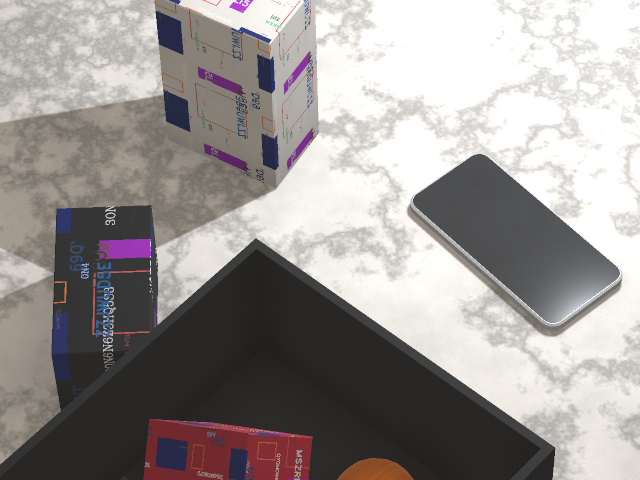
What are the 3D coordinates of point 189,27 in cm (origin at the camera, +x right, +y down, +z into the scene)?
(-9.3, -15.2, 192.5)

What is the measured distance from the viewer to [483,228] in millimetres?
1979

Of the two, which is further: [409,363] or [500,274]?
[500,274]

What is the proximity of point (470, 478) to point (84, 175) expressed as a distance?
15.92 inches

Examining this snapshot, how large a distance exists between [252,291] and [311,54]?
0.676 feet

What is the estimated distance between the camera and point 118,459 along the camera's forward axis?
1839mm

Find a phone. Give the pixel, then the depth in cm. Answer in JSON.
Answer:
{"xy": [516, 241], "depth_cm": 197.1}

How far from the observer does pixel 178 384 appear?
1848 millimetres

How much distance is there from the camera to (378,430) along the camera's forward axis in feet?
6.150

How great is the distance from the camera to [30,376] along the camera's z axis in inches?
75.40

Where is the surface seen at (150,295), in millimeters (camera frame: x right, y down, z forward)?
(-117, 38, 1869)

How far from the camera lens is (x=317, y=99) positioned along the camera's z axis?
2.016 metres

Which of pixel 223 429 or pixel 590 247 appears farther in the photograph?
pixel 590 247

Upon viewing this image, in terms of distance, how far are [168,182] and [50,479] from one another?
1.059 feet

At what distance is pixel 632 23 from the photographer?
211.1cm

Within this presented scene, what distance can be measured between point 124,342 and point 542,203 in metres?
0.347

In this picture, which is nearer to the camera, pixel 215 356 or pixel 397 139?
pixel 215 356

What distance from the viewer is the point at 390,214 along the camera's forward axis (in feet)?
6.558
